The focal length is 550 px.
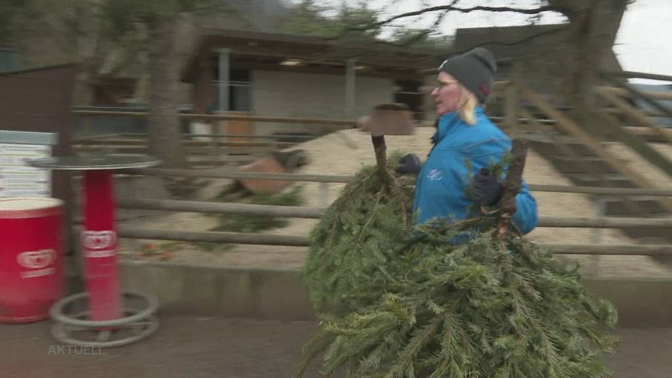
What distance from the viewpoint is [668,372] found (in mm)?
3789

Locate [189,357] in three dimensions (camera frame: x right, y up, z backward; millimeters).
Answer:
(-1001, -1153, -3719)

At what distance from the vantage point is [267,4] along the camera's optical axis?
707 cm

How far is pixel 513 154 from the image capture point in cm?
211

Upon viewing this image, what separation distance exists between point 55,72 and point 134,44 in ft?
9.66

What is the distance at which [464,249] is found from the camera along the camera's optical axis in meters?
2.10

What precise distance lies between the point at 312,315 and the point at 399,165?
1989 mm

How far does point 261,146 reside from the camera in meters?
11.0

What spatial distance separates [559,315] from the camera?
6.97 feet

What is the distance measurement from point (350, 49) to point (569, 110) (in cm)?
301

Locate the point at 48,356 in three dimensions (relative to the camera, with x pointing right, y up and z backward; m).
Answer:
(-1.92, -1.12, -3.64)

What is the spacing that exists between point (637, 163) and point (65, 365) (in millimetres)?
7224

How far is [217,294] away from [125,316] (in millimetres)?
708

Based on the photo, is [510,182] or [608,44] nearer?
[510,182]

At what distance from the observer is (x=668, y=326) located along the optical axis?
461 cm

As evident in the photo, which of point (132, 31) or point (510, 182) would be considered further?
point (132, 31)

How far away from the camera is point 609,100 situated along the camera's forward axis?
736 centimetres

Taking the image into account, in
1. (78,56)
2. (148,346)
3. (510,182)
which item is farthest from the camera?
(78,56)

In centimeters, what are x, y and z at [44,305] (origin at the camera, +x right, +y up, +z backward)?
(-221, -88, -412)

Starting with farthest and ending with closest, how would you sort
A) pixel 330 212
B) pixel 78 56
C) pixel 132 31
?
pixel 78 56 → pixel 132 31 → pixel 330 212

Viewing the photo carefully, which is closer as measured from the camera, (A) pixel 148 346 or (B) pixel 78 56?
(A) pixel 148 346

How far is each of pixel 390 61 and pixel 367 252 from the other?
266 inches

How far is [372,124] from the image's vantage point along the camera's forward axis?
280 cm
